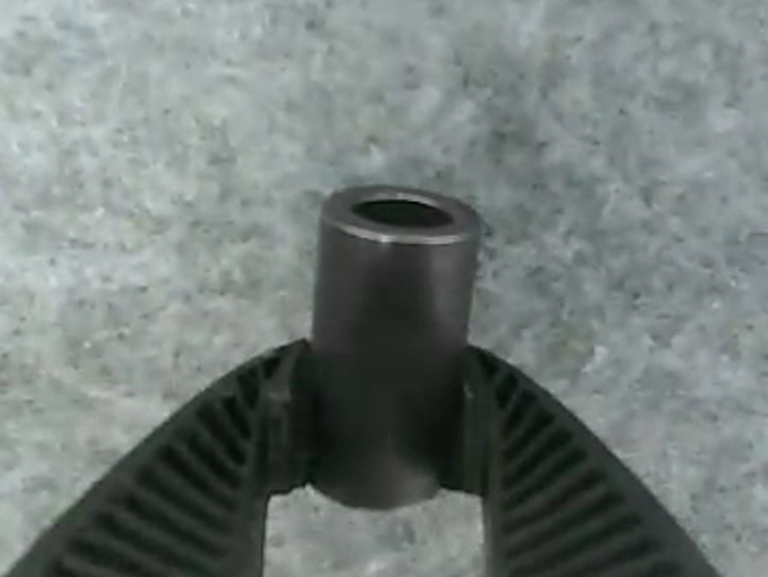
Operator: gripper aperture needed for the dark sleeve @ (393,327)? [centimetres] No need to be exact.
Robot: Approximately 2 centimetres.
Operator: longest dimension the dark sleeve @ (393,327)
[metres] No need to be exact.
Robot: Approximately 0.04 metres.
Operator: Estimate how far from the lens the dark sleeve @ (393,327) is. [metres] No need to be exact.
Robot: Approximately 0.11 metres.
